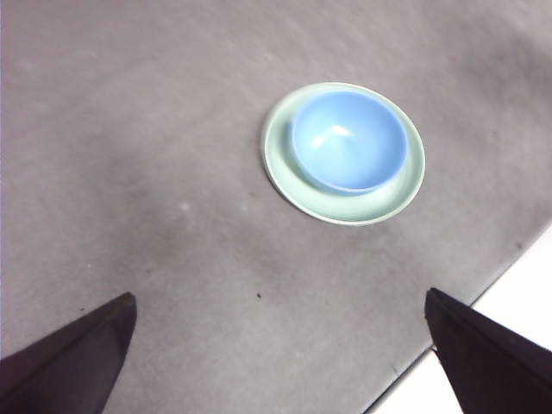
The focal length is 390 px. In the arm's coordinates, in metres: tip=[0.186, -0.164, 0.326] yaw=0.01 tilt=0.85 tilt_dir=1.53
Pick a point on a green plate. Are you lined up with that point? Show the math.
Green plate: at (380, 204)
Where the gripper would land if lowered straight down: (269, 380)
Offset right in the picture ≈ 0.135 m
Offset up in the picture ≈ 0.197 m
Picture right, in the arm's axes = (cos(yaw), sin(yaw)) = (cos(0.01), sin(0.01)) = (1.000, 0.010)
Picture up, in the arm's axes = (-sin(yaw), cos(yaw)) = (-0.010, 1.000)
Move = offset right × picture right + offset up × picture up = 0.135 × (1.000, 0.010) + 0.197 × (-0.010, 1.000) = (0.133, 0.198) m
Target = tip + move = (0.186, -0.164) + (0.133, 0.198) = (0.319, 0.034) m
Distance to move = √(0.133² + 0.198²) = 0.239 m
Lined up (within 0.02 m)? 0.239 ≥ 0.02, so no
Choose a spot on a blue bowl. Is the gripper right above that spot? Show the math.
Blue bowl: at (349, 146)
Where the gripper would land if lowered straight down: (269, 380)
Offset right in the picture ≈ 0.102 m
Offset up in the picture ≈ 0.276 m
Picture right, in the arm's axes = (cos(yaw), sin(yaw)) = (cos(0.01), sin(0.01)) = (1.000, 0.010)
Picture up, in the arm's axes = (-sin(yaw), cos(yaw)) = (-0.010, 1.000)
Move = offset right × picture right + offset up × picture up = 0.102 × (1.000, 0.010) + 0.276 × (-0.010, 1.000) = (0.099, 0.277) m
Target = tip + move = (0.186, -0.164) + (0.099, 0.277) = (0.285, 0.113) m
Distance to move = √(0.099² + 0.277²) = 0.294 m
Lined up (within 0.02 m)? 0.294 ≥ 0.02, so no
